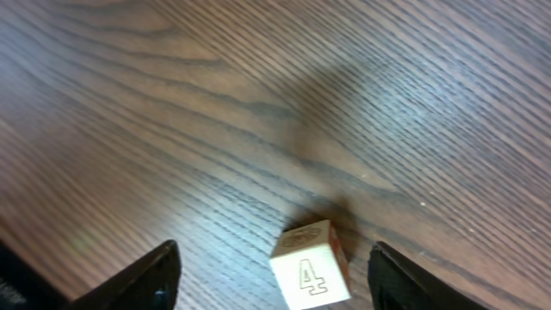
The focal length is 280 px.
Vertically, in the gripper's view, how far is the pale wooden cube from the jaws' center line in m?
Down: 0.027m.
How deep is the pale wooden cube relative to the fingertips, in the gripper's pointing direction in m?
About 0.023m.
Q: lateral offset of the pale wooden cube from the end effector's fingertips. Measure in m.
Right: 0.016m.
